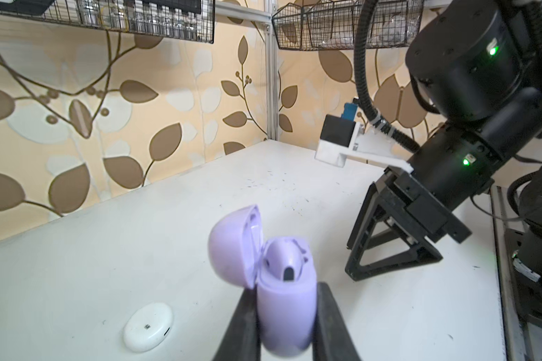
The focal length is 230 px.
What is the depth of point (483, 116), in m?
0.181
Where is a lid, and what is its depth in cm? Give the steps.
Location: (235, 238)
Edge pixels: (208, 239), (261, 248)
Size in the image = √((261 - 208)² + (248 - 239)²) = 54 px
Physical size ≈ 1.9 cm
Distance from the camera = focal length × physical size / size in the image = 230 × 1.9 / 54 = 8.1 cm
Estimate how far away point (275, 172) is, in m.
0.658
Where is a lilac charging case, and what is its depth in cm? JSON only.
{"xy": [272, 265], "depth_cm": 8.1}
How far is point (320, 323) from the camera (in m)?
0.068
